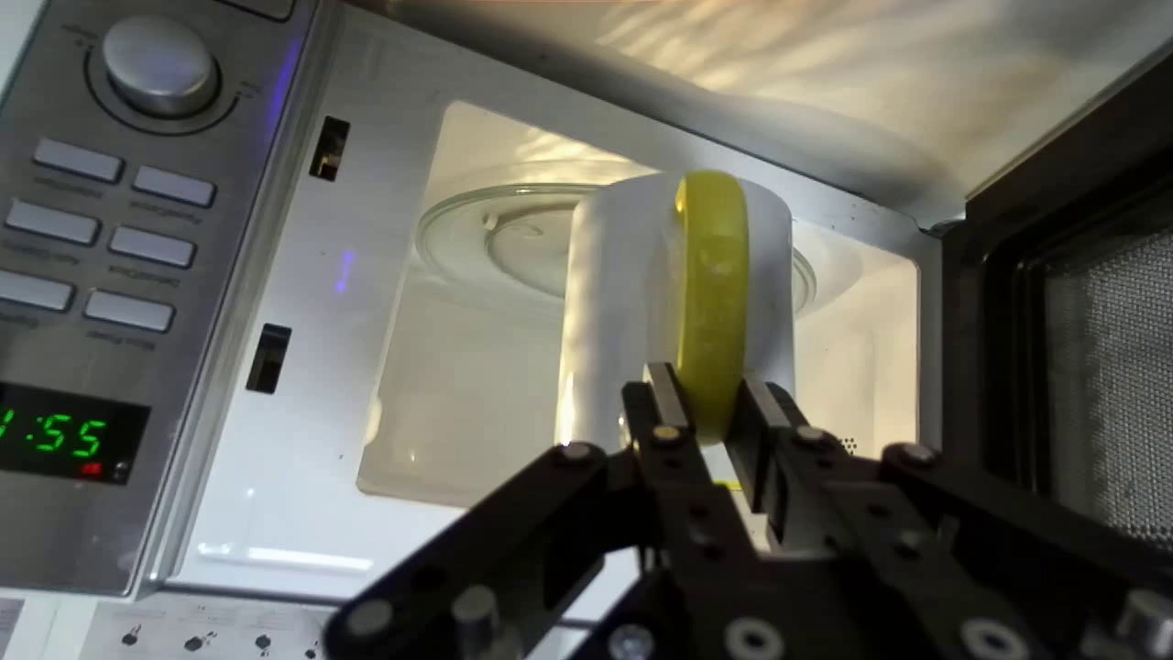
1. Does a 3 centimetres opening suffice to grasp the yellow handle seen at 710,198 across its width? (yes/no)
yes
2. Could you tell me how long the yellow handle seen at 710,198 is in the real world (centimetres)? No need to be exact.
7 centimetres
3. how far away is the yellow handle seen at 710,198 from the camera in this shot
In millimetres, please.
162 millimetres
